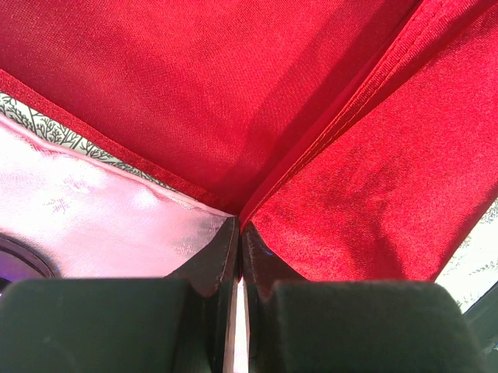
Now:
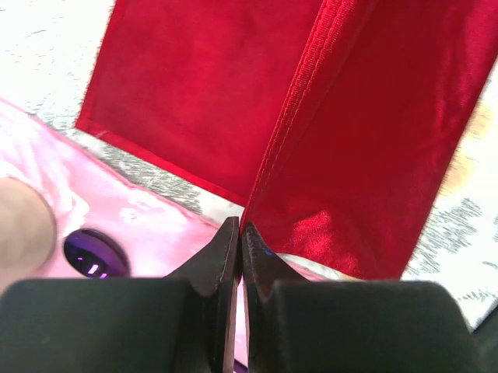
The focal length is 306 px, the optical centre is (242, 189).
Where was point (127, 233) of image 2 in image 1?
[48, 229]
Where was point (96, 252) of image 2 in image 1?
out of view
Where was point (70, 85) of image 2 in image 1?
out of view
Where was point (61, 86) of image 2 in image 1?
out of view
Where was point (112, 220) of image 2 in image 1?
[15, 210]
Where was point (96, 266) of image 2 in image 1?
out of view
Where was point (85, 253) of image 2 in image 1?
out of view
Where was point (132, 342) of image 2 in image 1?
on the gripper
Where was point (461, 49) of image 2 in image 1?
out of view
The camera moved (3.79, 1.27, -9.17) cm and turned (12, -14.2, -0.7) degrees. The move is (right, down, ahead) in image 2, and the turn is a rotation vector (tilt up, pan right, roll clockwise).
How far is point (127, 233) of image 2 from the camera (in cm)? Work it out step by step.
In image 1: (48, 229)
Lens distortion: small
Corrected for the turn = (48, 229) rotated by (-12, 14.2, 0.7) degrees = (135, 287)
Disparity in y = 287 - 233 = 54 px
Pixels from centre = 287 - 189 = 98 px
Depth = (focal length * move down - pixels from centre * move ahead) / disparity = (306 * 1.27 - 98 * (-9.17)) / 54 = (388.62 - (-898.66)) / 54 = 1287.28 / 54 = 23.8 cm
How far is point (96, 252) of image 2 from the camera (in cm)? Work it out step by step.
In image 1: out of view, so can't triangulate
Depth by eye ~ 23.1 cm
